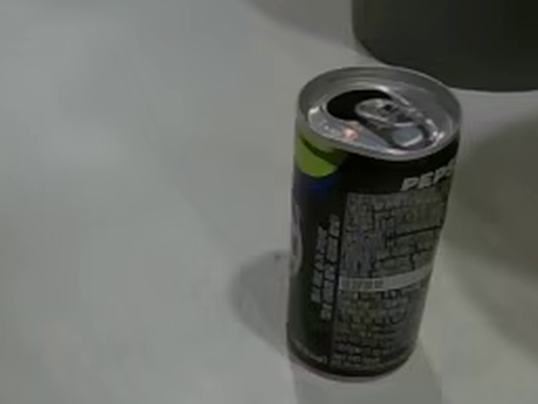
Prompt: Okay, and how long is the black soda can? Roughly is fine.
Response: Maybe 4 inches.

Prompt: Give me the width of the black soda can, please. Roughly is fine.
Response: Close to 2 inches.

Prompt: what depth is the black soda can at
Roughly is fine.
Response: I'd say 9 inches.

